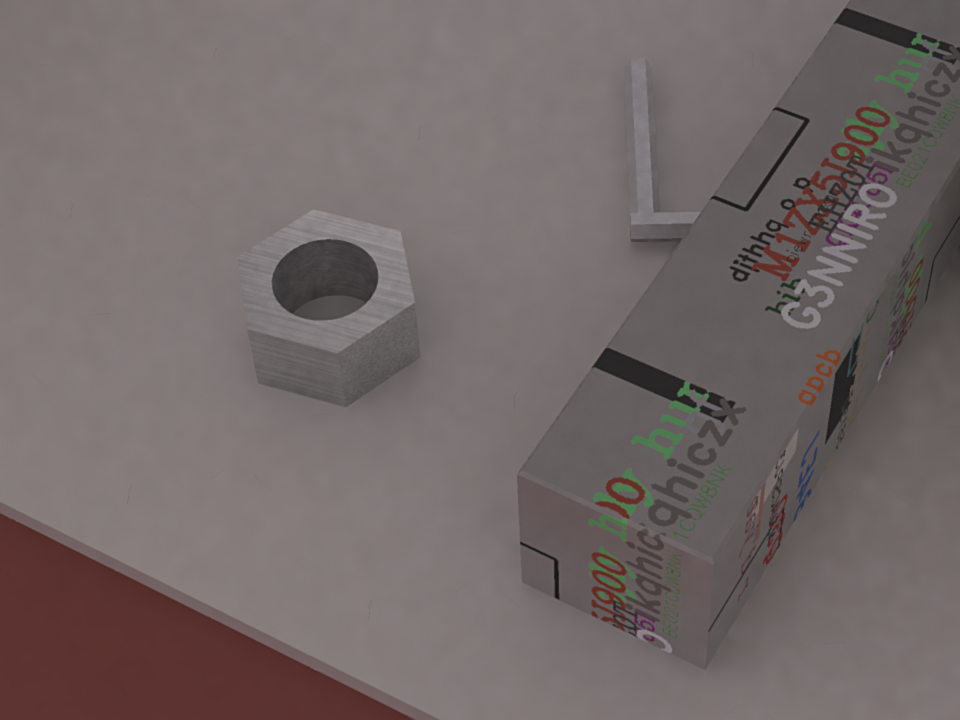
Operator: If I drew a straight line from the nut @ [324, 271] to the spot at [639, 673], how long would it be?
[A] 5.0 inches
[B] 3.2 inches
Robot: [A]
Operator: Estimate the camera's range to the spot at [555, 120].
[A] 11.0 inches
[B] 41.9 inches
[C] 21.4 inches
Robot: [C]
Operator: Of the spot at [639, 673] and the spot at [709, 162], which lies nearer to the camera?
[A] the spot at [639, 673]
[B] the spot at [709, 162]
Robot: [A]
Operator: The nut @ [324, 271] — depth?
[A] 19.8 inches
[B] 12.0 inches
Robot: [A]
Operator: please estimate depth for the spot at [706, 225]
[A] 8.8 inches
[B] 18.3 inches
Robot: [B]
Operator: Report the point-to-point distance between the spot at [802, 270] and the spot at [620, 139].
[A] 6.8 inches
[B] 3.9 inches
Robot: [B]
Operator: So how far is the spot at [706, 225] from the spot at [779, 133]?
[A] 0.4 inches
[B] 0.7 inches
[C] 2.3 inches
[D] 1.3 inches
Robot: [D]
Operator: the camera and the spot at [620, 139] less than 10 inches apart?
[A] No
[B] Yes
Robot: [A]
